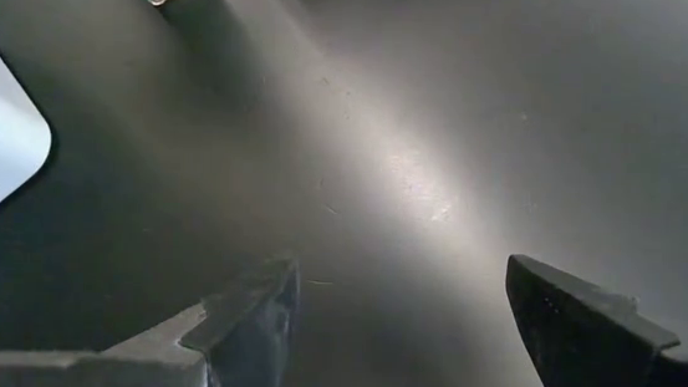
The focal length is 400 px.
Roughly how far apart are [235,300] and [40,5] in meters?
0.317

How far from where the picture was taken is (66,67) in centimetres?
27.1

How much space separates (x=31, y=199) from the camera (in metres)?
0.250

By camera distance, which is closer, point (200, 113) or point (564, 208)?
point (564, 208)

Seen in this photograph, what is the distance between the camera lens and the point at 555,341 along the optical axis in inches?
3.09

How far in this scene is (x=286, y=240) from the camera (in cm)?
22.0

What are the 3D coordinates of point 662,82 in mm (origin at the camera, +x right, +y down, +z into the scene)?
(175, -61, 211)

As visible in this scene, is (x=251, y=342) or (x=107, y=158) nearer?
(x=251, y=342)

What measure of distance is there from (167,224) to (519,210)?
193 mm

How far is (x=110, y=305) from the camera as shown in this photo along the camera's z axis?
225 mm

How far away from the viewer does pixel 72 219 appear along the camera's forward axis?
24.2 cm

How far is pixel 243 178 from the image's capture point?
233 millimetres

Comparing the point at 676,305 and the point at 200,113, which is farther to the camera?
the point at 200,113

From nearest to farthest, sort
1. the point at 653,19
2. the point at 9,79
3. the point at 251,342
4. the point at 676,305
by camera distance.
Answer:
1. the point at 251,342
2. the point at 676,305
3. the point at 653,19
4. the point at 9,79

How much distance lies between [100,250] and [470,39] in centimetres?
24.6

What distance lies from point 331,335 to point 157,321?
95 millimetres

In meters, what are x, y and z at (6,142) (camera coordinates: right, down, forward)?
(-0.180, -0.027, 0.225)

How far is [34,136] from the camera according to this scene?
0.242m

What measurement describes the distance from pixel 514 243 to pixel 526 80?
94mm

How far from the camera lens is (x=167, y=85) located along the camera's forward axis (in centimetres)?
25.6

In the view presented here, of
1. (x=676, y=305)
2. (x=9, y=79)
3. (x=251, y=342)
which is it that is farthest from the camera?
(x=9, y=79)

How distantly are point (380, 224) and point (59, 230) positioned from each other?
18.7 cm

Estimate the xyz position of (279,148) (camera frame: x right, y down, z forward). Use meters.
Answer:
(-0.037, -0.026, 0.234)
